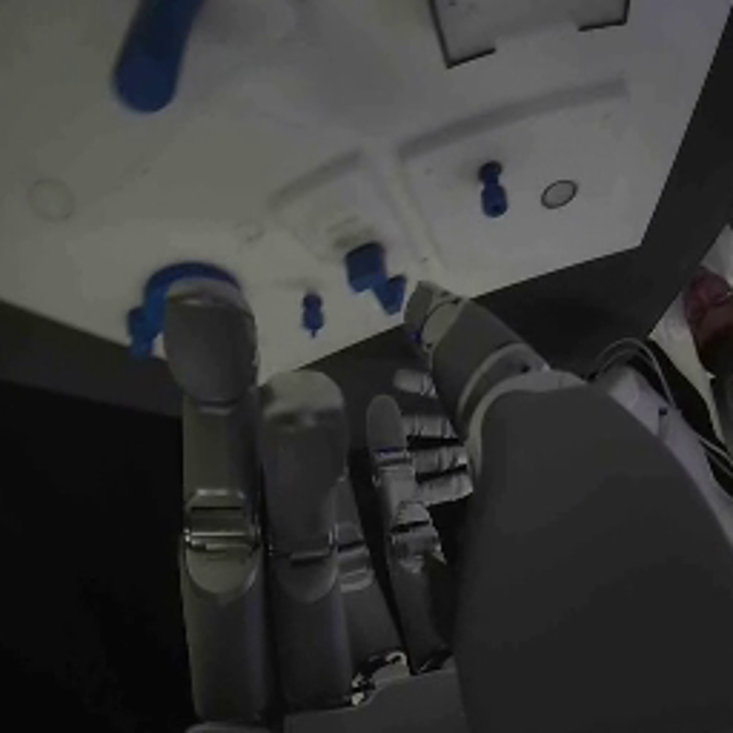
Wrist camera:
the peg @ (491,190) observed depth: 17.6 centimeters
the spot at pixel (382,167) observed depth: 18.5 centimeters
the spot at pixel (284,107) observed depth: 14.9 centimeters
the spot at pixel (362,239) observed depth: 22.7 centimeters
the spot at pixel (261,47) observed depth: 12.3 centimeters
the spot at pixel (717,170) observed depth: 18.4 centimeters
